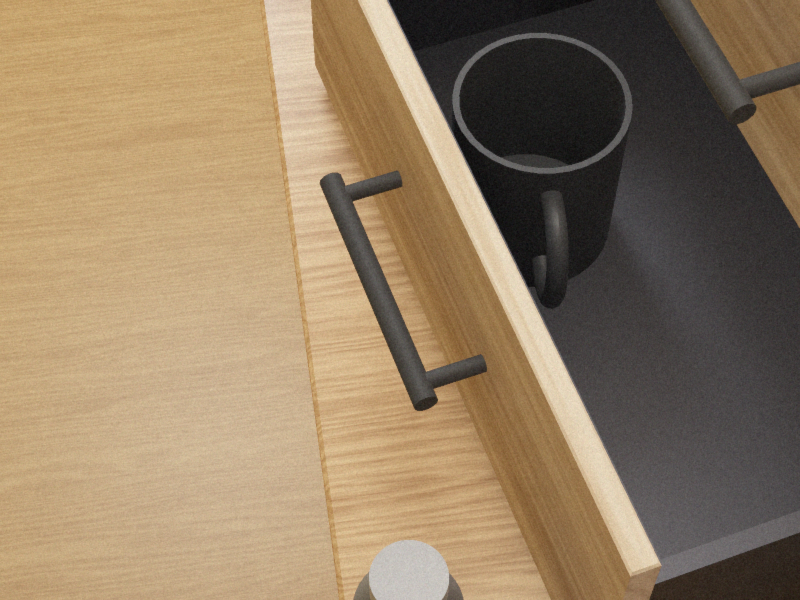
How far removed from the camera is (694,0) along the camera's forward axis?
0.649 meters

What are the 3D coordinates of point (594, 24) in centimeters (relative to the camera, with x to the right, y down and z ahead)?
(10.6, -15.0, 86.1)

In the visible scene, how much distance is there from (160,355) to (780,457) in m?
1.113

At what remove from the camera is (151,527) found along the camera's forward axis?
5.374 ft

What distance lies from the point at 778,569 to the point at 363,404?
21.7 cm

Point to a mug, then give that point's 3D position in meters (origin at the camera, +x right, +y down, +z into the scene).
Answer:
(545, 126), at (0.072, -0.086, 0.789)

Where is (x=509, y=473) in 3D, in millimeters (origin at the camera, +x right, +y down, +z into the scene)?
(48, 76, 692)

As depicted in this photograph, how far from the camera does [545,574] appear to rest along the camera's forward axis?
0.683 metres

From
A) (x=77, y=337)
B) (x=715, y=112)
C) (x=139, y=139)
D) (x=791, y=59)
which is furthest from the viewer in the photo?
(x=139, y=139)

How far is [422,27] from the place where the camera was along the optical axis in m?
0.837

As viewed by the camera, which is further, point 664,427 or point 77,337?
point 77,337

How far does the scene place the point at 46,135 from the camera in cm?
190.8

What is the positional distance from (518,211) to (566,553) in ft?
0.542

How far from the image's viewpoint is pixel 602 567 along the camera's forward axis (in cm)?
58.9

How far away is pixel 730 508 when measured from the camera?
2.328ft

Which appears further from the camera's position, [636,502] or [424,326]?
[424,326]

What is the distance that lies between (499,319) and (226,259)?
1212mm

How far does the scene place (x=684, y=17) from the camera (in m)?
0.584
